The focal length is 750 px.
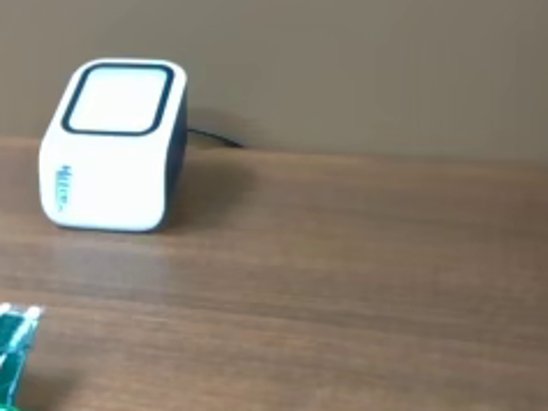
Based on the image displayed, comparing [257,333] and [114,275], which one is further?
[114,275]

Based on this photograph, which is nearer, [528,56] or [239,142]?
[528,56]

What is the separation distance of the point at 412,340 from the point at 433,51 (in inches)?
10.42

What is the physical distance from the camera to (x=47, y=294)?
45.5cm

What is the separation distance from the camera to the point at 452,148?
0.63m

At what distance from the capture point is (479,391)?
0.39 m

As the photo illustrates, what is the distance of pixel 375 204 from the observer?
565mm

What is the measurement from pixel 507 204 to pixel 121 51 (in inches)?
13.15

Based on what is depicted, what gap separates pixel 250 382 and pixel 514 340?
0.15m

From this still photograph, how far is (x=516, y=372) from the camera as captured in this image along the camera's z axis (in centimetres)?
40.2

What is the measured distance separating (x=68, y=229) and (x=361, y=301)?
21.3cm

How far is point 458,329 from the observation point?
1.419 feet

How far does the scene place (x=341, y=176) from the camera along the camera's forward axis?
1.985 feet

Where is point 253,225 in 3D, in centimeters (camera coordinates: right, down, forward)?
(-1.5, 1.3, 53.5)

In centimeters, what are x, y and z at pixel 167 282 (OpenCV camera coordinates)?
(-6.7, 4.8, 46.8)

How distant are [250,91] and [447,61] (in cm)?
16.1

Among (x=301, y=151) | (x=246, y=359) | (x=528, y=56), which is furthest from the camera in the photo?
(x=301, y=151)

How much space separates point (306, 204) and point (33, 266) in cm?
20.2

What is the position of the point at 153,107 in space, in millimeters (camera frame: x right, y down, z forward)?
(-87, -71, 535)

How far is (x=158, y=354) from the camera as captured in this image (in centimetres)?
40.9

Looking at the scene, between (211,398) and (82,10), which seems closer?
(211,398)

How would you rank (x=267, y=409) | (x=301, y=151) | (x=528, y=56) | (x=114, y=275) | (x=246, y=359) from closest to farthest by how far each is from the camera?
1. (x=267, y=409)
2. (x=246, y=359)
3. (x=114, y=275)
4. (x=528, y=56)
5. (x=301, y=151)

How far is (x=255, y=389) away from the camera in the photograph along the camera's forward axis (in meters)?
0.39
